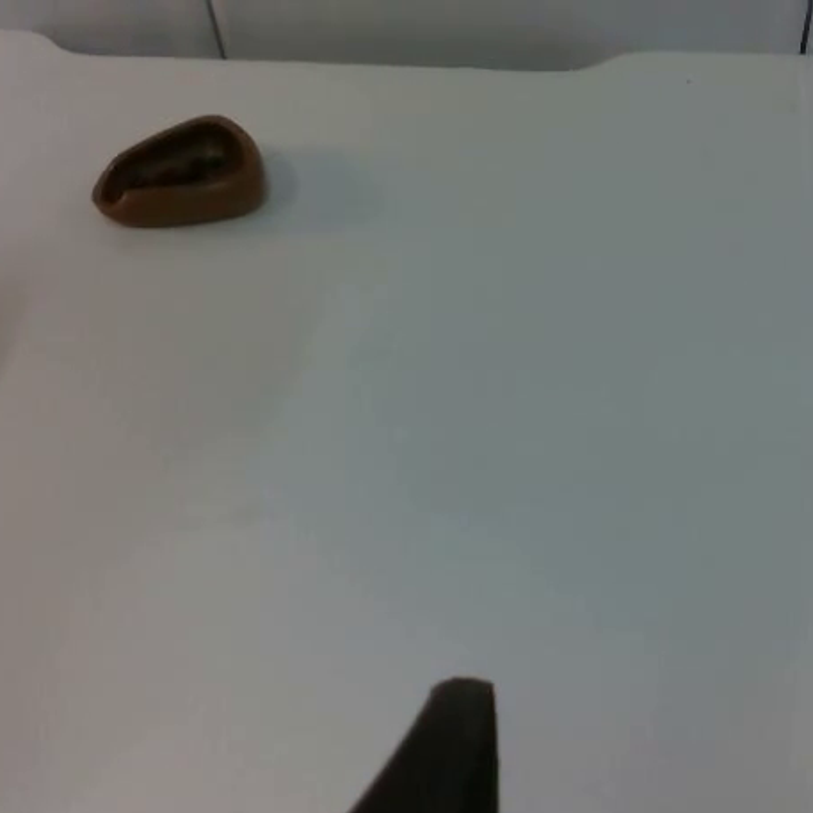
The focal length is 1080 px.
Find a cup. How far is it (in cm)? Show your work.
Position in the image: (180, 173)
Endpoints: (94, 192), (263, 158)
Apparent span = sqrt((263 - 94)^2 + (192 - 158)^2) = 172 px
Real span: about 9.4 cm
Depth = focal length * real span / apparent span = 1080 * 9.4 / 172 = 59.0 cm
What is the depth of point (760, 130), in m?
0.670
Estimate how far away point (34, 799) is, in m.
0.406
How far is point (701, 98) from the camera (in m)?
0.695
